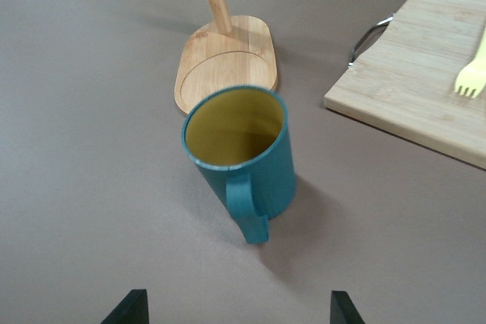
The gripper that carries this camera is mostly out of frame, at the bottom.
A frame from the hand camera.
What would it take, sideways and vertically, for the arm to point at the cutting board at (x=395, y=90) in cm? Round it.

16cm right / 15cm up

What would it take, sideways and vertically, for the arm to point at the cup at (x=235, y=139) in cm? Round it.

1cm left / 10cm up

Distance the end effector must still advance to draw even with the cutting board at (x=395, y=90) in cm? Round it.

18cm

